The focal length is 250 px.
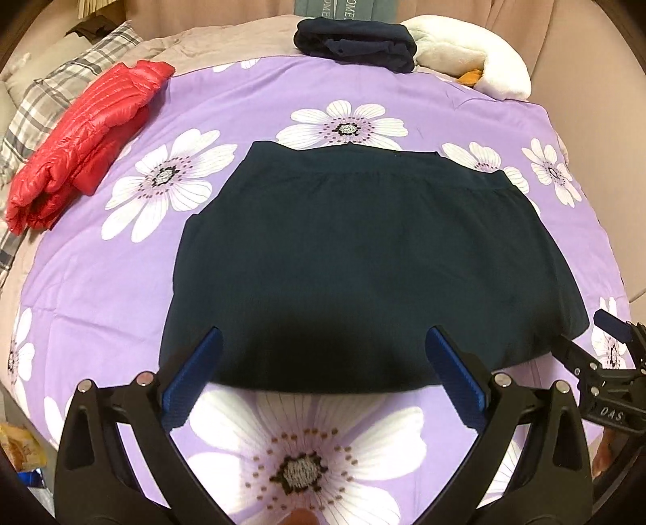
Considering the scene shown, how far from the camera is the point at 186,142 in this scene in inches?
15.16

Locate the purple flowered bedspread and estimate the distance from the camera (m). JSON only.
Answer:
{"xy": [120, 282], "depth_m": 0.243}

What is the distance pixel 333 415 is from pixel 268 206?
0.231 meters

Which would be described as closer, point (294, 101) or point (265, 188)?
point (265, 188)

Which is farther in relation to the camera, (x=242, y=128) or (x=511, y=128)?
(x=511, y=128)

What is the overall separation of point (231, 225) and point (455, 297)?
0.248 m

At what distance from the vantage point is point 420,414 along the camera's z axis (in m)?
0.191

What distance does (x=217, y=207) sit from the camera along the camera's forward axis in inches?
10.80

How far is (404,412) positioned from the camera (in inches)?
7.59

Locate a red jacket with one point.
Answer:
[81, 133]

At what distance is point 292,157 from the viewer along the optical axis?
1.102ft

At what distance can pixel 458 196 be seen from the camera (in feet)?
1.007

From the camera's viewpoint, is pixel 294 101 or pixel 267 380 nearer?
pixel 267 380

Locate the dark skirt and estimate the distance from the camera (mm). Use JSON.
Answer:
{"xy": [363, 258], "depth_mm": 245}

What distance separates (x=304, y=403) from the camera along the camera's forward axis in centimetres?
19.8

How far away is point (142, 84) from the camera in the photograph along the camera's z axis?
363mm

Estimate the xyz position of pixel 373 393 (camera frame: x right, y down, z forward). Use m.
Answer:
(0.044, 0.117, 0.187)

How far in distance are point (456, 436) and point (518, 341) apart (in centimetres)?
11.8

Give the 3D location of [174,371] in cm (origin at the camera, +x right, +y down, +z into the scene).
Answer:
(-5.4, 4.2, 7.1)

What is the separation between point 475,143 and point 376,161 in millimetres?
302
